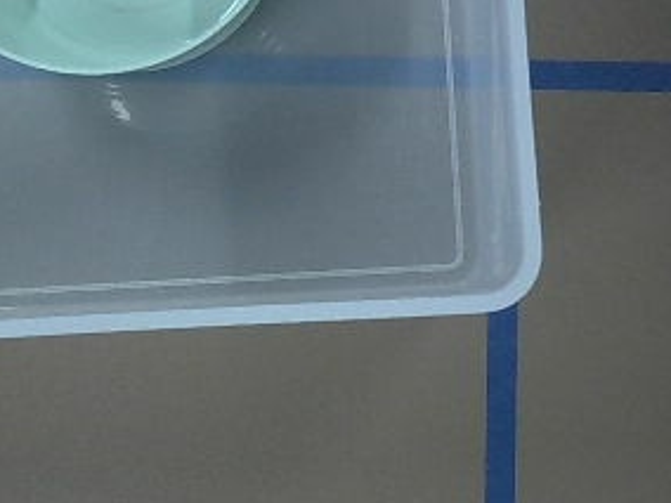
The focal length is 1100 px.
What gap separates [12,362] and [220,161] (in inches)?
3.69

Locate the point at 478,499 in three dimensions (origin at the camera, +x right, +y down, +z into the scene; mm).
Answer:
(46, 81, 353)

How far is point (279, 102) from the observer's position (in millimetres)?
368

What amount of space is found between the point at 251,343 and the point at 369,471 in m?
0.057

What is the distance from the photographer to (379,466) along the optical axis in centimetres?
35.6

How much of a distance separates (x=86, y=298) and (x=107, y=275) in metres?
0.010

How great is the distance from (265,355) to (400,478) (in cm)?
6.0

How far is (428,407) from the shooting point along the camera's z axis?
356 millimetres

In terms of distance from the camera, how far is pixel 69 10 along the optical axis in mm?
376

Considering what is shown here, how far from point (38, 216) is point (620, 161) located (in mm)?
191

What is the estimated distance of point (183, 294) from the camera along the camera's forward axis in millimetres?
365

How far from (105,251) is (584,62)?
169mm

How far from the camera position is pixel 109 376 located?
36.6 cm

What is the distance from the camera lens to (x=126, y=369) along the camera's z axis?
366 millimetres

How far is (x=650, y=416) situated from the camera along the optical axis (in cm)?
35.0

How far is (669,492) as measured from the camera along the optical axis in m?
0.348

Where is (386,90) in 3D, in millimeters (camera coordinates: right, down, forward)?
(17, -53, 365)

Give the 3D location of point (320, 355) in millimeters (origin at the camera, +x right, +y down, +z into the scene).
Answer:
(-5, 34, 360)
